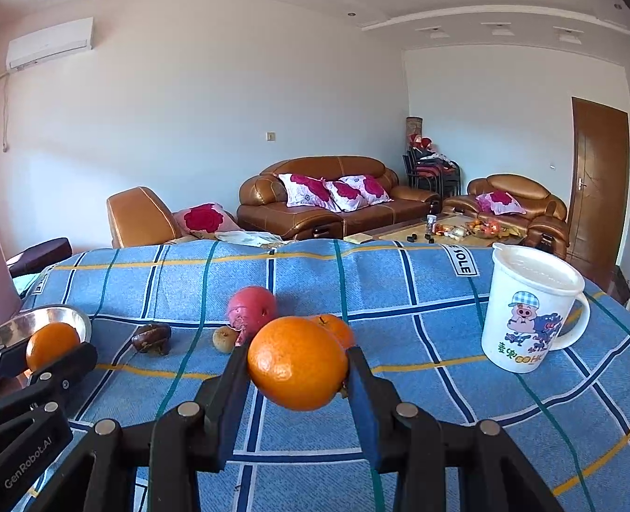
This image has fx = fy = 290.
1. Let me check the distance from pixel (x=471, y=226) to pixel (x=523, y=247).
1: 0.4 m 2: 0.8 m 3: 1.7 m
3
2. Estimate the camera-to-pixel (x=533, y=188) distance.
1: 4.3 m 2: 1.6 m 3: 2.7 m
3
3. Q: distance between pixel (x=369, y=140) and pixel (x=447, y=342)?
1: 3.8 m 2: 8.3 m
1
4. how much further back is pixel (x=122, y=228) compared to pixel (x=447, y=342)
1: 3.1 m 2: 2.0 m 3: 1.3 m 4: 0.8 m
4
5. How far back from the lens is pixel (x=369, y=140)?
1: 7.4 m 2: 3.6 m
2
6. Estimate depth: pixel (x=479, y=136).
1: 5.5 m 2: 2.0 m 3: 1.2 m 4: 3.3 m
4
